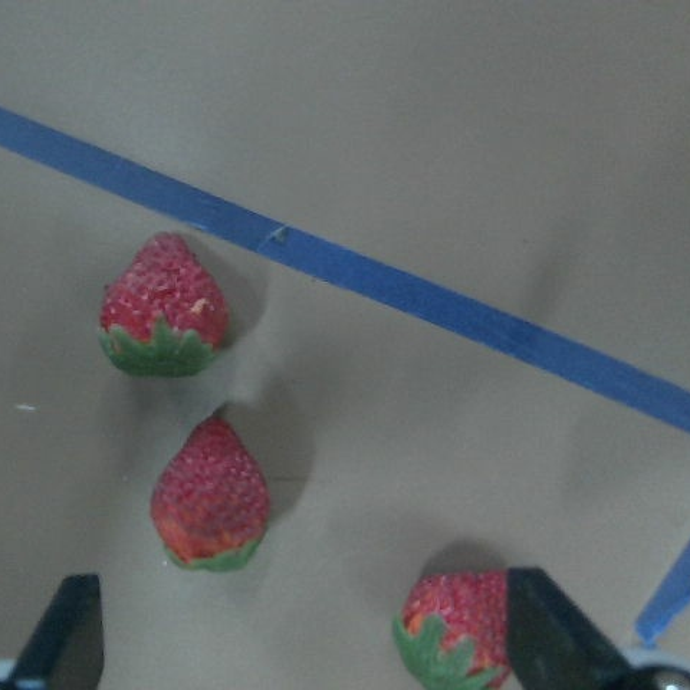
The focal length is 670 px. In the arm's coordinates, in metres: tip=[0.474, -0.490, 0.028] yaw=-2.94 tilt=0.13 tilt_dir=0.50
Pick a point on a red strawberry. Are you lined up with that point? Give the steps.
Red strawberry: at (210, 499)
Spot straight below the gripper: (306, 532)
Offset right in the picture: about -0.023 m
Offset up in the picture: about 0.018 m
Picture right, in the arm's axes = (cos(yaw), sin(yaw)) = (cos(-2.94), sin(-2.94)) = (-0.980, -0.200)
Picture up, in the arm's axes = (-sin(yaw), cos(yaw)) = (0.200, -0.980)
Move = offset right * picture right + offset up * picture up = -0.023 * (-0.980, -0.200) + 0.018 * (0.200, -0.980) = (0.026, -0.013) m
New position = tip + move = (0.474, -0.490) + (0.026, -0.013) = (0.500, -0.503) m
Distance to move = sqrt(0.026^2 + (-0.013)^2) = 0.029 m
Lined up (within 0.02 m)? 0.029 >= 0.02, so no
